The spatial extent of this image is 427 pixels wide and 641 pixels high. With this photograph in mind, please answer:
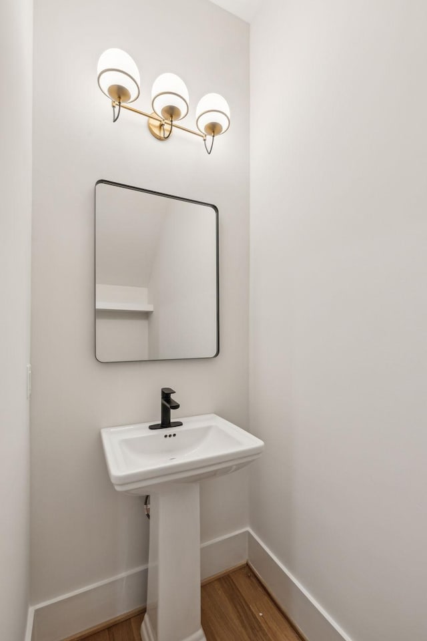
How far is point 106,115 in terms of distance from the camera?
4.28 feet

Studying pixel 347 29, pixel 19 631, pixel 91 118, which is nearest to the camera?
pixel 19 631

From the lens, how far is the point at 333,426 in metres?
1.13

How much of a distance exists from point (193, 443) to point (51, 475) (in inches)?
22.6

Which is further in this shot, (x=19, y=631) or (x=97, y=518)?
(x=97, y=518)

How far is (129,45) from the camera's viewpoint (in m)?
1.35

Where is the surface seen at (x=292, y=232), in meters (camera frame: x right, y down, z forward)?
(0.35, -0.38, 1.35)

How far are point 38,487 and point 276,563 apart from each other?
3.55 feet

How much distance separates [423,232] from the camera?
847 millimetres

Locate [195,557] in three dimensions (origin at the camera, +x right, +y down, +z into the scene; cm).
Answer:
(-7, 89, 116)

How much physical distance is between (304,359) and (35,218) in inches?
47.1

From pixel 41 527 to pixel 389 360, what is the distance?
4.58 feet

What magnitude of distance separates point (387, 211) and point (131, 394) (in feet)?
3.89

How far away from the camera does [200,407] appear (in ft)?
5.00

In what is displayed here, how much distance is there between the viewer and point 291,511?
1.33 m

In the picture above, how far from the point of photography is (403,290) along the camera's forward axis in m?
0.90

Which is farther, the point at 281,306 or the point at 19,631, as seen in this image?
the point at 281,306

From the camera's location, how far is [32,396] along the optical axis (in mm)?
1167

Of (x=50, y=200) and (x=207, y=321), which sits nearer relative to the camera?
(x=50, y=200)

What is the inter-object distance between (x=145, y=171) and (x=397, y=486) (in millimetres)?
1524

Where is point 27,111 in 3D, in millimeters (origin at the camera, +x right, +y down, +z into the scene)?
(-629, -703, 1038)

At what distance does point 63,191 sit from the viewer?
48.5 inches

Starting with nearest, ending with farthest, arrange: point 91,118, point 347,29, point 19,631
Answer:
1. point 19,631
2. point 347,29
3. point 91,118
